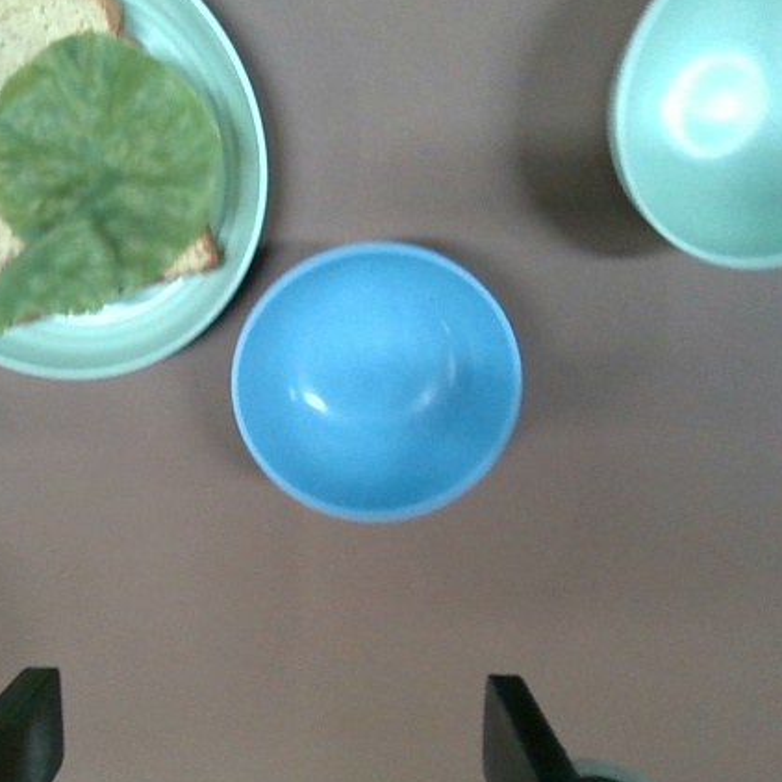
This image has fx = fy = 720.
Question: Would the green bowl located at (x=760, y=100) be left of centre in a horizontally flipped copy of this image?
Answer: Yes.

Question: If you read the photo like a line of English text, does the green bowl located at (x=760, y=100) come after or before the middle?
Answer: After.

